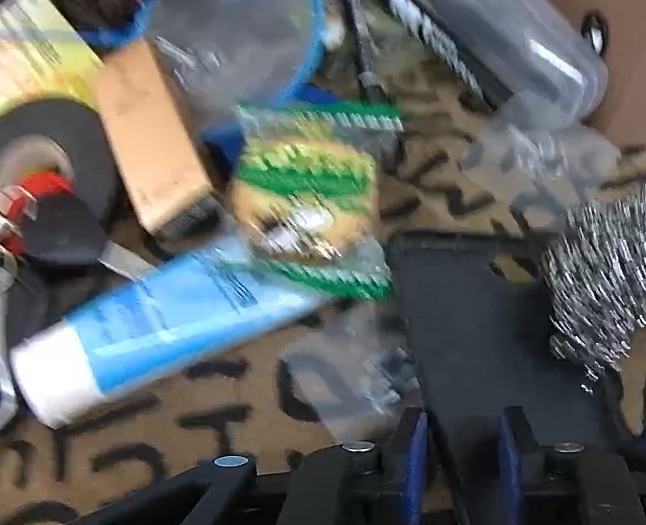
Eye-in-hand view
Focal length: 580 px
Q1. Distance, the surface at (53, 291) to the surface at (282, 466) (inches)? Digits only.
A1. 4.3

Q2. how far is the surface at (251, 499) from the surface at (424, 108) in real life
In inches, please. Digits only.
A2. 8.8

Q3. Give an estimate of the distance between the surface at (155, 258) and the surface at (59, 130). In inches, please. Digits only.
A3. 2.9

